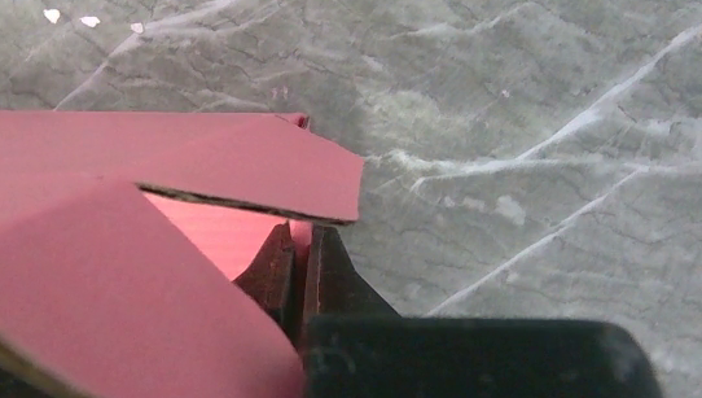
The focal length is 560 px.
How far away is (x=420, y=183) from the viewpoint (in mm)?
148

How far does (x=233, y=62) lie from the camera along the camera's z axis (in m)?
0.144

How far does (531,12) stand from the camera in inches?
5.31

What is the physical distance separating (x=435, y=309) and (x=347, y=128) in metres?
0.055

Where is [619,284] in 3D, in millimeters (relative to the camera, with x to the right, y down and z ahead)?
(70, 22, 151)

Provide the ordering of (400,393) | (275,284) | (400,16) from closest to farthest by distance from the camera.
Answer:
1. (400,393)
2. (275,284)
3. (400,16)

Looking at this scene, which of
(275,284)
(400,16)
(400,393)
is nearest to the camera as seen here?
(400,393)

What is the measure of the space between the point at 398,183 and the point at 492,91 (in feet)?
0.110

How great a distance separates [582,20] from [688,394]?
10.5 cm

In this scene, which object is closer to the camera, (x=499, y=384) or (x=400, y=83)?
(x=499, y=384)

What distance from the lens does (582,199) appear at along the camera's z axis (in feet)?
0.478

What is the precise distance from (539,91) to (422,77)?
0.095 ft

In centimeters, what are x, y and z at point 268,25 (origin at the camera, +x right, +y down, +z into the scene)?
(-2.1, -4.4, 14.1)

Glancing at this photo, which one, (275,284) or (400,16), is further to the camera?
(400,16)

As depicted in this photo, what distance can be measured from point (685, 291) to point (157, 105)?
14.8cm

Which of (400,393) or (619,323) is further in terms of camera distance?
(619,323)

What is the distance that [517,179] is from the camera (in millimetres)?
146

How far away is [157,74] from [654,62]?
12.5cm

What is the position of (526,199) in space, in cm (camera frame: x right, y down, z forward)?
(4.5, 0.0, 14.7)

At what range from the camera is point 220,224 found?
0.507 feet

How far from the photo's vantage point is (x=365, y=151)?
0.147 meters

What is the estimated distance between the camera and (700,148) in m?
0.140

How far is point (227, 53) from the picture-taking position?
0.471 feet
